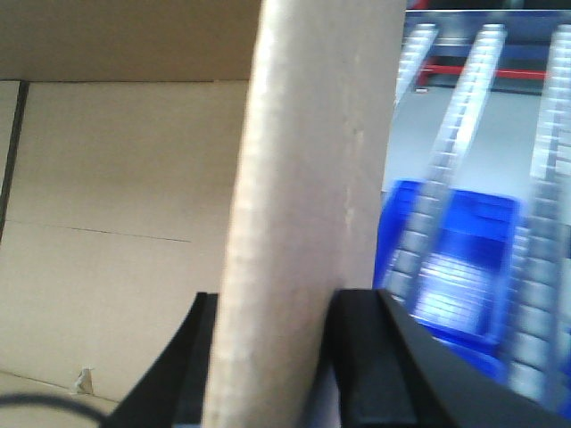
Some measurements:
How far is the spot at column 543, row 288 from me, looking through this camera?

52.7 cm.

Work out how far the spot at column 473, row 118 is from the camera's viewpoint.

77.8 cm.

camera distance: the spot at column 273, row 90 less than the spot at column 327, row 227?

Yes.

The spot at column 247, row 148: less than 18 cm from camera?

Yes.

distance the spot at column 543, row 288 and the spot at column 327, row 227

52.7 cm.

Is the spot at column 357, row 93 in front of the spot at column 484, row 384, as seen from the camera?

No.

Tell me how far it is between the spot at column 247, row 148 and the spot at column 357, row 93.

6.8 cm.

